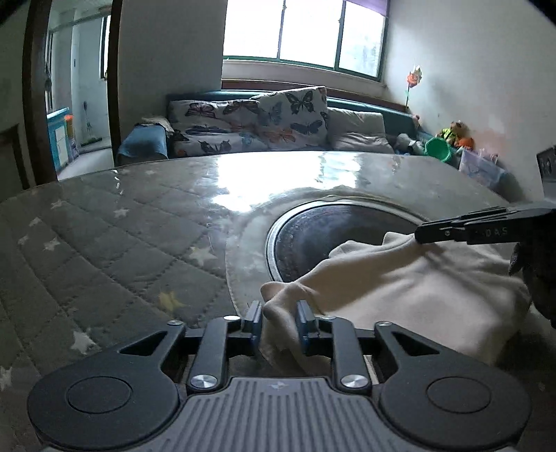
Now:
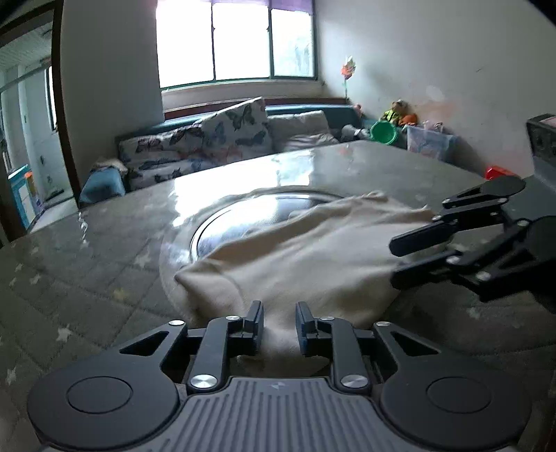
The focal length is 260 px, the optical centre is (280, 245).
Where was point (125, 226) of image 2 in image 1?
[177, 200]
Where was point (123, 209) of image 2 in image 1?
[173, 177]
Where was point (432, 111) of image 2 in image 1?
[490, 140]
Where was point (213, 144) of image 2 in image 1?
[267, 123]
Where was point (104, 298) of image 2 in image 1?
[143, 301]
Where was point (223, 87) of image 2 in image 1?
[286, 68]
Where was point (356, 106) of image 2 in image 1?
[415, 117]
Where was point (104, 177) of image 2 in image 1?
[148, 134]
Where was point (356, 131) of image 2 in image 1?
[411, 142]
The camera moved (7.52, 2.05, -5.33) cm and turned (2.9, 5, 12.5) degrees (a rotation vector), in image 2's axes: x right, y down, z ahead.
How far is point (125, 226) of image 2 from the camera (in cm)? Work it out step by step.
Same point in image 1: (177, 200)
Lens distortion: too large to triangulate
Depth by eye ≈ 35.4 cm
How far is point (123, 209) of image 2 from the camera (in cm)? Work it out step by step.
Same point in image 1: (173, 177)
Lens distortion: too large to triangulate
Depth by eye ≈ 41.1 cm
